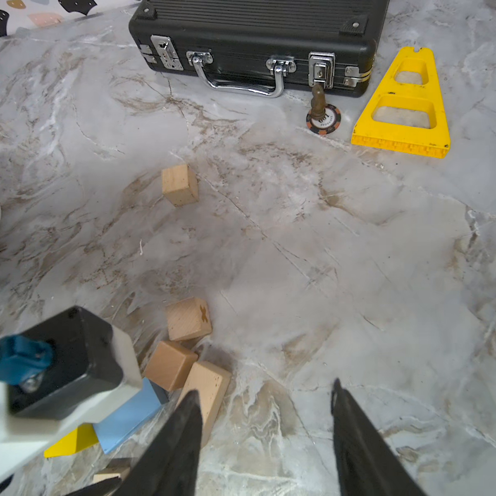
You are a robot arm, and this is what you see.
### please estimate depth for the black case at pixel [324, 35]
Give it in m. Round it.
0.28 m

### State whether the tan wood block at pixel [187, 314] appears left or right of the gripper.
Left

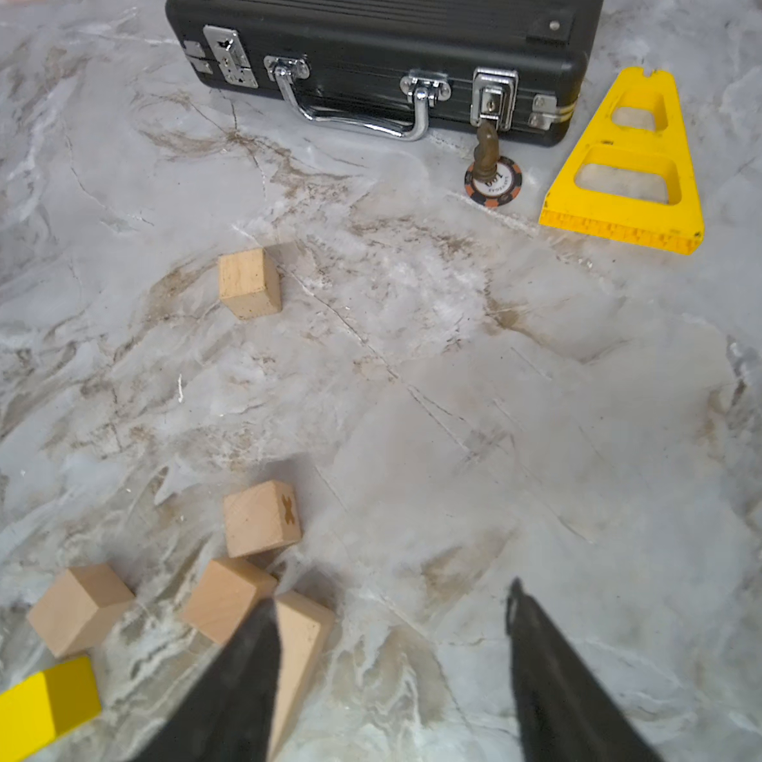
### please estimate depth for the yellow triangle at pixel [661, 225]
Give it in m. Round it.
0.27 m

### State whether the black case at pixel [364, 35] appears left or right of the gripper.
Left

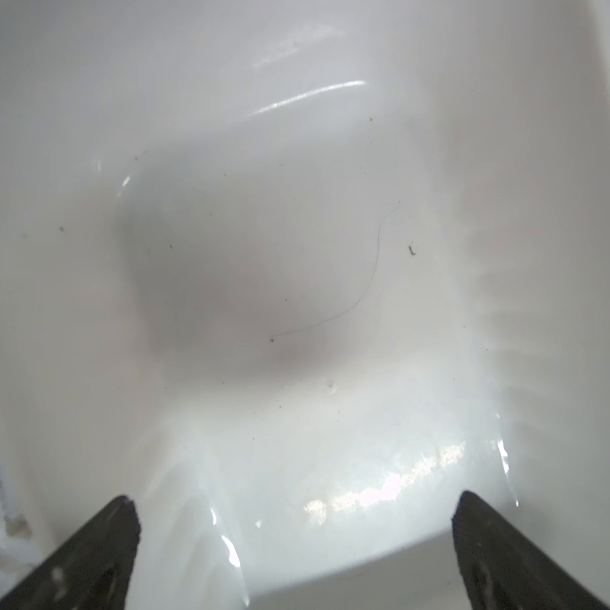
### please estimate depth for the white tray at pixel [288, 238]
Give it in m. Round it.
0.14 m

